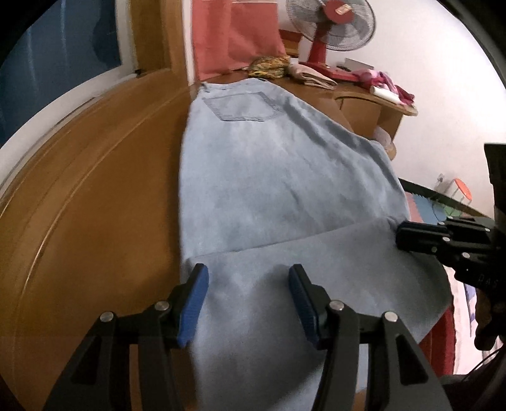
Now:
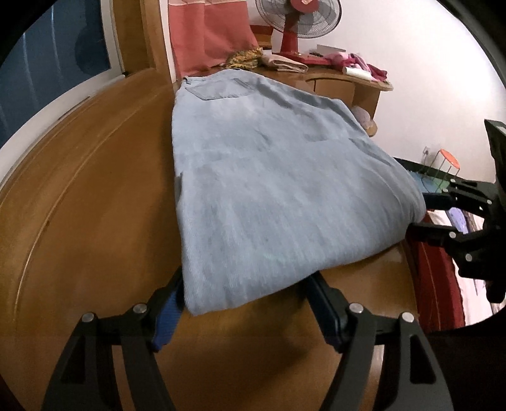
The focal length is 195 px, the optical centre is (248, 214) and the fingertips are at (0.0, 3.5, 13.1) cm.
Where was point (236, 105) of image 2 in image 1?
[260, 134]
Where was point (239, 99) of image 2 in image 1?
[264, 125]
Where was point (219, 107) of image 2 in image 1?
[240, 134]
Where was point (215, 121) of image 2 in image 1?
[234, 158]
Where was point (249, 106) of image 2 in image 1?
[276, 137]
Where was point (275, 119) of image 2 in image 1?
[307, 164]
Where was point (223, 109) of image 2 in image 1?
[245, 139]
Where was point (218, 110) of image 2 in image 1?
[238, 139]
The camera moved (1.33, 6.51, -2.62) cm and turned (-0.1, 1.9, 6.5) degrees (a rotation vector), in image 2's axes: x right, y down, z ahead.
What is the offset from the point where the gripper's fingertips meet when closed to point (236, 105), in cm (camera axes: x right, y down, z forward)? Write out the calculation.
In image 1: (260, 134)
Lens distortion: too large to triangulate
Depth by eye ≈ 24.8 cm
Right of the camera ≈ -1.8 cm
Down from the camera ≈ -15.7 cm
Offset = (right, down, depth) − fingertips = (-1.8, -15.7, 24.8) − (0.0, 3.5, 13.1) = (-1.8, -19.2, 11.7) cm
Between the fingers? no
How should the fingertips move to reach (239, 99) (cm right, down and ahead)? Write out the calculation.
In image 1: (264, 125)
Lens distortion: too large to triangulate
Depth by eye ≈ 26.3 cm
Right of the camera ≈ -1.4 cm
Down from the camera ≈ -17.9 cm
Offset = (right, down, depth) − fingertips = (-1.4, -17.9, 26.3) − (0.0, 3.5, 13.1) = (-1.4, -21.4, 13.2) cm
Between the fingers? no
